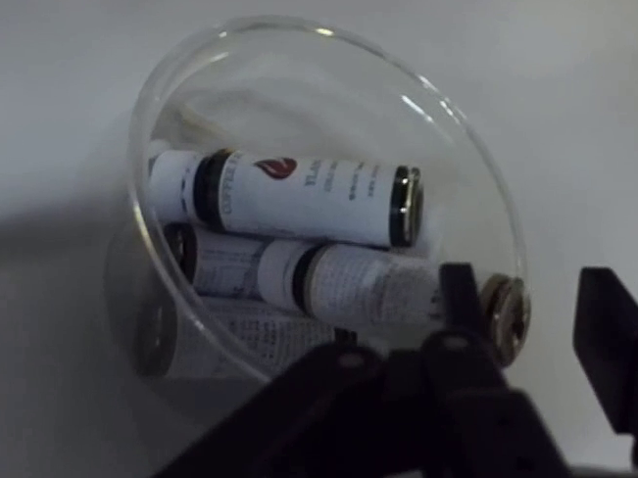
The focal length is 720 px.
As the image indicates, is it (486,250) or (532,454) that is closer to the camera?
(532,454)

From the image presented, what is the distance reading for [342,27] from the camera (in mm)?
336

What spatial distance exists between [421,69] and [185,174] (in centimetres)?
17.7

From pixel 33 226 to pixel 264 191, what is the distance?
7.2 centimetres

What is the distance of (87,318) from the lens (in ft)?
0.720

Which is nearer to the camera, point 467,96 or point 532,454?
point 532,454

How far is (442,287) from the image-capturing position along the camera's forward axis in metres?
0.155

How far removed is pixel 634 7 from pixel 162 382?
0.454 m

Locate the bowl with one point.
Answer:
(271, 23)

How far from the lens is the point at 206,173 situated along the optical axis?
8.27 inches

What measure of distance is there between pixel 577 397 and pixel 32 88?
0.242 m

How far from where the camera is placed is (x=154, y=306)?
22.1cm

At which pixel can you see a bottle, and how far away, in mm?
(379, 287), 199 mm

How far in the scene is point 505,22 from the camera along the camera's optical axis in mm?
409

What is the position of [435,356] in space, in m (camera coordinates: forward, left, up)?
(0.122, -0.020, -0.020)

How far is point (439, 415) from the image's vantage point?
0.350ft

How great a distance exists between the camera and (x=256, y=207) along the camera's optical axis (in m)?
0.205

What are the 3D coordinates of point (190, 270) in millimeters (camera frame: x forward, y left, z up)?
(215, 37, -9)

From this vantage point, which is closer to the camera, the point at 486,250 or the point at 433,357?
the point at 433,357
